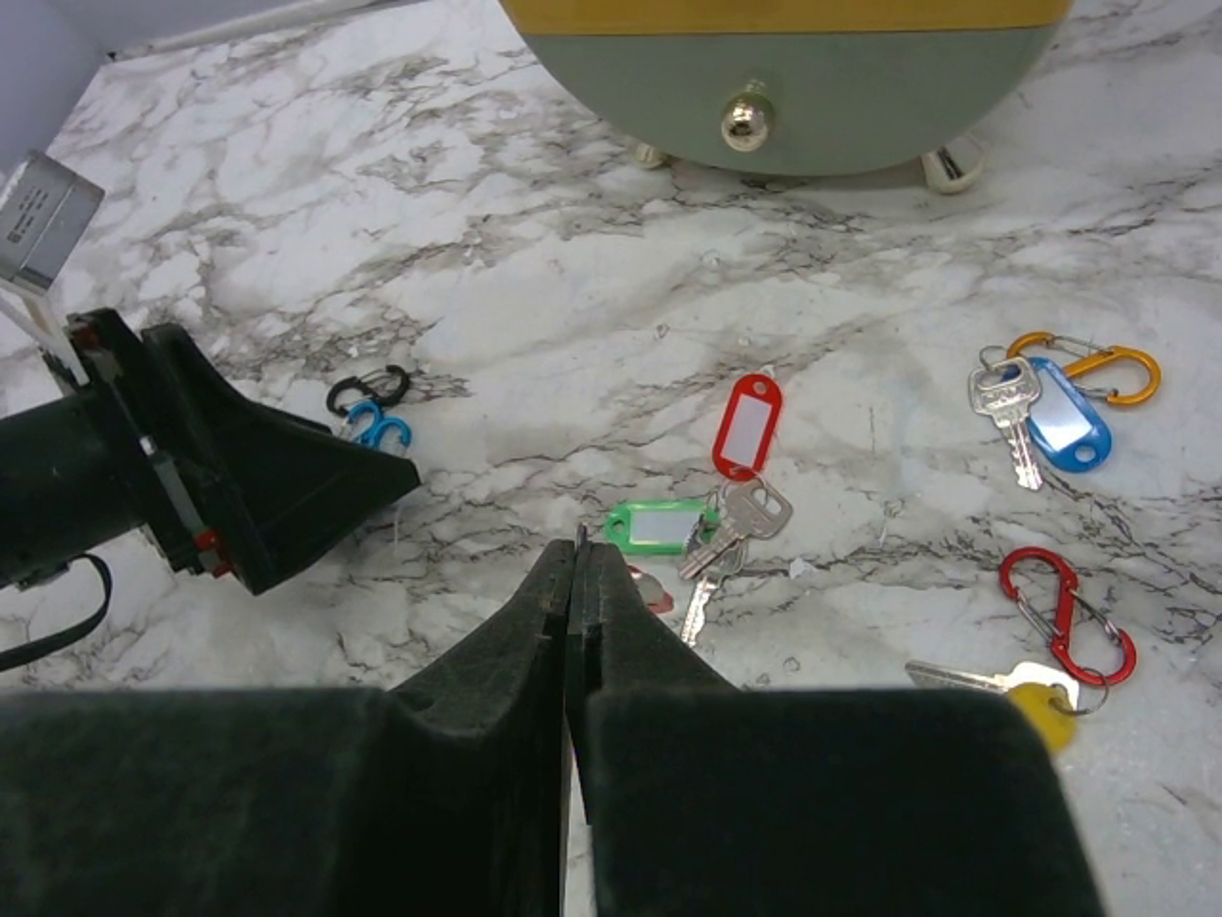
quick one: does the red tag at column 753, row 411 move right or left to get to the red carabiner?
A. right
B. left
A
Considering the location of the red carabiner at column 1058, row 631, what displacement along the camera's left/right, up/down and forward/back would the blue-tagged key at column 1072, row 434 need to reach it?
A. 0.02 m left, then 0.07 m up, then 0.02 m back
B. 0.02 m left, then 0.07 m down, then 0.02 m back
B
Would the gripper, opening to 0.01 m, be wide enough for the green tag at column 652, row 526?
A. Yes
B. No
B
